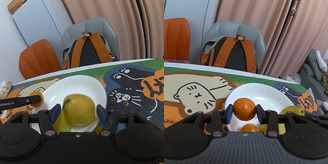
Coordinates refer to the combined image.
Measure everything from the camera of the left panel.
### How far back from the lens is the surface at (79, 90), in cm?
It's roughly 27.1 cm from the lens.

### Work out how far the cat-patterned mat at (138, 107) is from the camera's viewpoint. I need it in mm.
Around 180 mm.

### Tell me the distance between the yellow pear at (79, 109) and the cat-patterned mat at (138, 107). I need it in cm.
Close to 14.5 cm.

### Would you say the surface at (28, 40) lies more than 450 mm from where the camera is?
yes

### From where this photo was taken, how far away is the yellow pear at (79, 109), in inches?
I'd estimate 4.9 in.

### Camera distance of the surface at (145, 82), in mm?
The camera is 221 mm from the surface at (145, 82).

